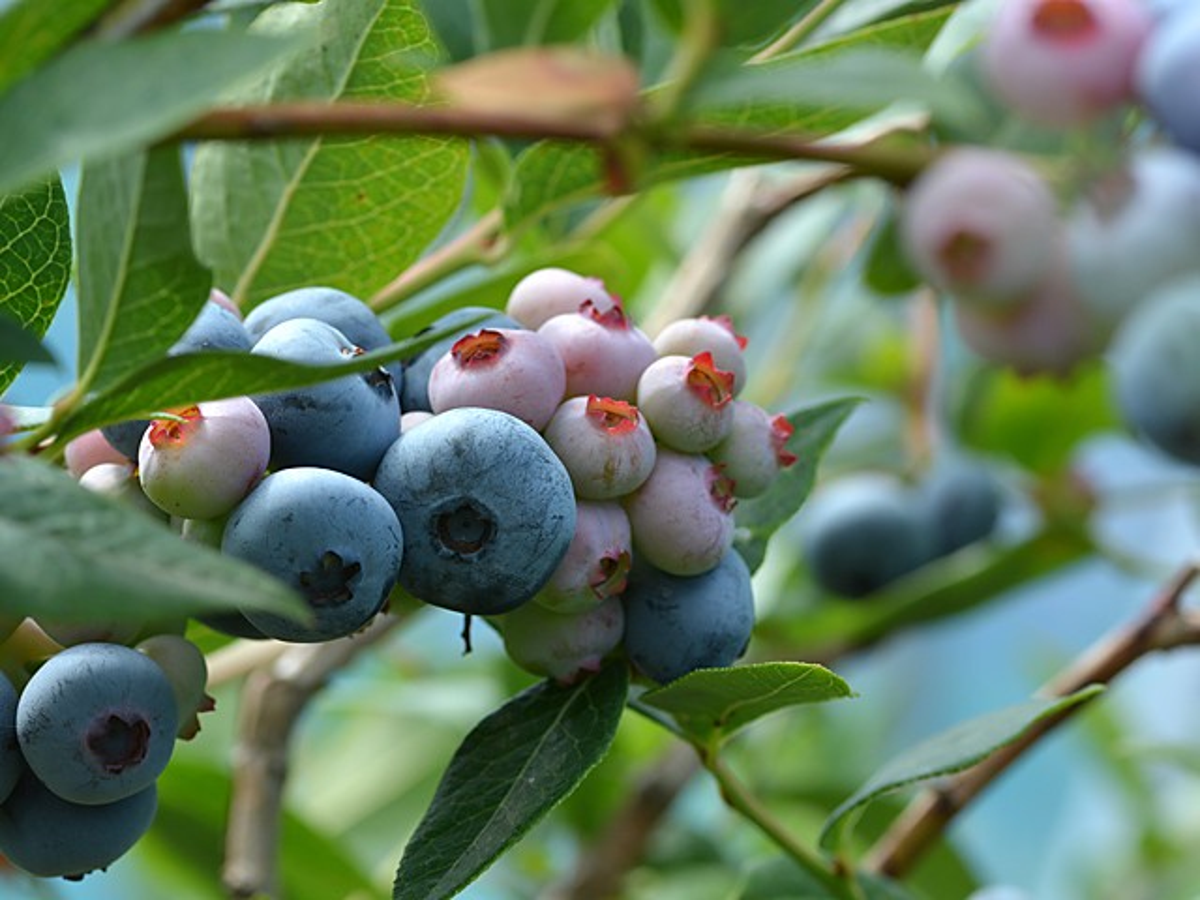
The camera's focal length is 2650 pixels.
Distance of the small green leaf at pixel <953, 752> from the lens? (in cm) No need to be exact. Reply in plain English.
Along the camera's viewing axis, the small green leaf at pixel <953, 752> is 25 cm out.
Need to know if the point at <342, 597> is further from the camera than the point at <119, 135>. Answer yes or no.
Yes
Is the unripe pink berry at pixel <501, 375> out past 53 cm from the camera? Answer yes or no.
No
50 cm — is the blueberry at pixel <479, 510> closer than that to the camera? Answer yes or no.
Yes
What is the distance between the camera and the point at <585, 570>? (in cm) No need to be exact. Reply in plain English.
The distance from the camera to the point at <585, 570> is 22 cm.
